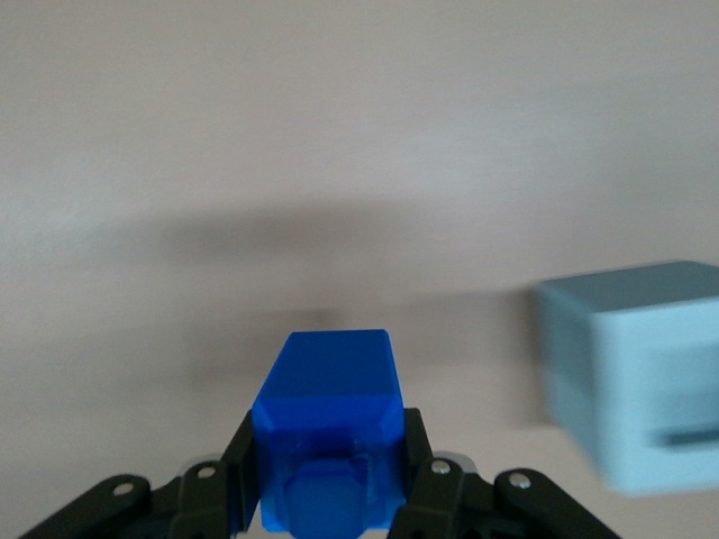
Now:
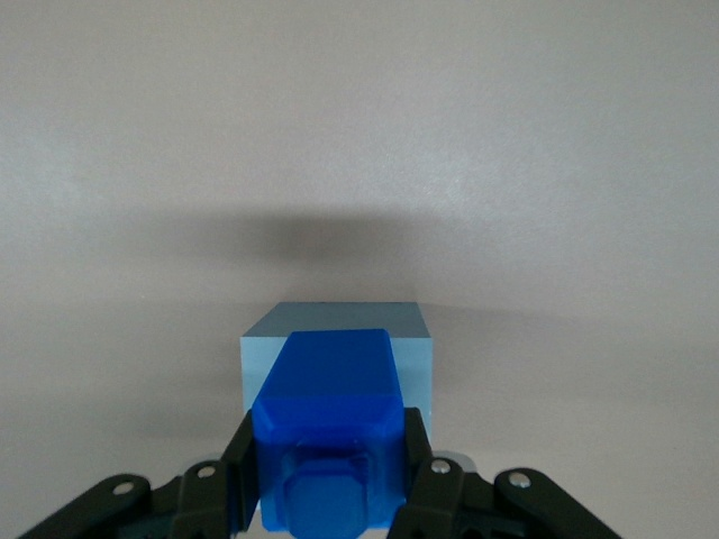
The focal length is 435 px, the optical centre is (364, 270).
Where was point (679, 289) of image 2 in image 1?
out of view
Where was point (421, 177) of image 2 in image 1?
[650, 135]
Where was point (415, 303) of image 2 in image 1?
[656, 264]
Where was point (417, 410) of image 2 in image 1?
on the gripper
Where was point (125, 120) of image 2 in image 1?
[337, 123]
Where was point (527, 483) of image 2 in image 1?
on the gripper
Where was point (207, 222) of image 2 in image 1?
[433, 215]
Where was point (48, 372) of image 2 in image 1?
hidden
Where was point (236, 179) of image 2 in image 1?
[459, 165]
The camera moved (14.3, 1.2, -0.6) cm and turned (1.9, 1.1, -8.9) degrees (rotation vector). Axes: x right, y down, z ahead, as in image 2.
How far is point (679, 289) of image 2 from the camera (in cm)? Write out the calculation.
In image 1: out of view, so can't triangulate
Depth by eye ≈ 27.7 cm
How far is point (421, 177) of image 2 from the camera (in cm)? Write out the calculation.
In image 1: (650, 135)
Lens distortion: small
With the camera's turn undone = (650, 135) rotated by (-1.9, -1.1, 8.9) degrees = (652, 196)
Shift in x = 652 - 421 = 231 px
Pixels from centre = 652 - 364 = 288 px
Depth = (focal length * move right - pixels from centre * move ahead) / shift = (435 * 14.3 - 288 * (-0.6)) / 231 = (6220.5 - (-172.8)) / 231 = 6393.3 / 231 = 27.7 cm
